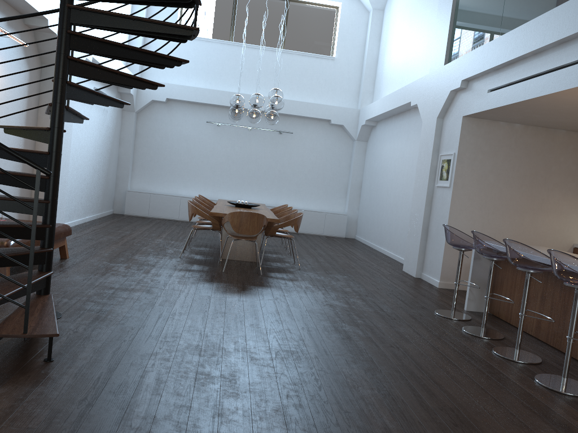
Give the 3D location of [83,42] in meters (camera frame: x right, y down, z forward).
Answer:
(-1.59, -1.35, 3.88)

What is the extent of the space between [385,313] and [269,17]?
1005 cm

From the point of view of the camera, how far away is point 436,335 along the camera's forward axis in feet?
15.6

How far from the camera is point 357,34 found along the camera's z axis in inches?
514

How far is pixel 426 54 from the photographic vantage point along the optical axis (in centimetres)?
942

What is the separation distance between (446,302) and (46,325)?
15.5 ft

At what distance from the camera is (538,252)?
4.10m

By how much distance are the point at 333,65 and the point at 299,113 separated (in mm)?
1634

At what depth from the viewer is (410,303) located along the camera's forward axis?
6050 mm

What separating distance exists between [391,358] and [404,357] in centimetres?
13

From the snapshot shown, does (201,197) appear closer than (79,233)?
No

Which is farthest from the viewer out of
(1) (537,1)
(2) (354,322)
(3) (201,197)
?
(3) (201,197)

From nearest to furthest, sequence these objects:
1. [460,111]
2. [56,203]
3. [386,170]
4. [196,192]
[56,203], [460,111], [386,170], [196,192]

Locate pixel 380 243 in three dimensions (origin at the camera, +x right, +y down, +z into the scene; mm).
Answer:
(2008, 599, 10957)

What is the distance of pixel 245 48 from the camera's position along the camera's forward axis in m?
12.8

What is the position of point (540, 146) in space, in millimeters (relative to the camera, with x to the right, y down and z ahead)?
(3675, -1027, 7315)

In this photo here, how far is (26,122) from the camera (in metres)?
6.80

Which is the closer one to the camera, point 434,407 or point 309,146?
point 434,407

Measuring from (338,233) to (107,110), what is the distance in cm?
626

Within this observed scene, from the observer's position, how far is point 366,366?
3685 millimetres

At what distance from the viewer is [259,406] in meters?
2.84

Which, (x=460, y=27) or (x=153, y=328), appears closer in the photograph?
(x=153, y=328)

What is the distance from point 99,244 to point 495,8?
648 centimetres
